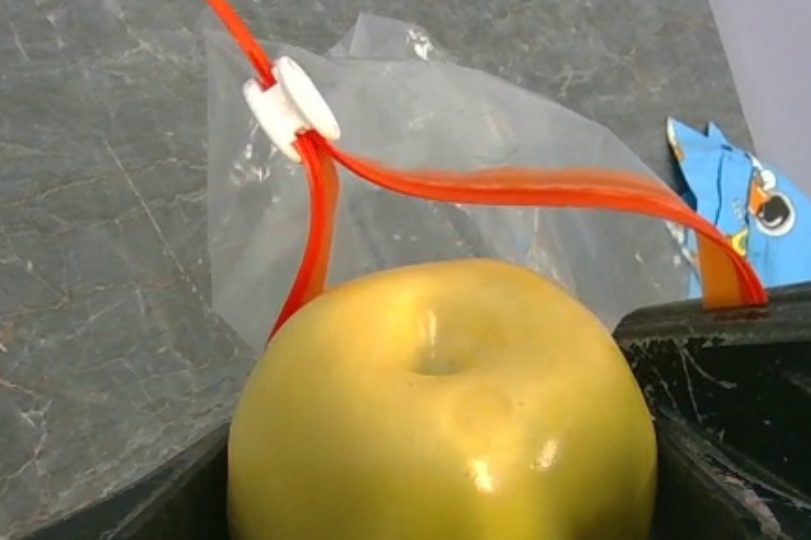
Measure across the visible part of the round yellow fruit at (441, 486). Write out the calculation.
Actual size ≈ 6.6 cm
Edges: (230, 486), (654, 486)
Size in pixels = 654 - 230 = 424 px
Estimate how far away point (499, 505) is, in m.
0.097
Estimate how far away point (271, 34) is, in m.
0.346
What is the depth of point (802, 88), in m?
0.655
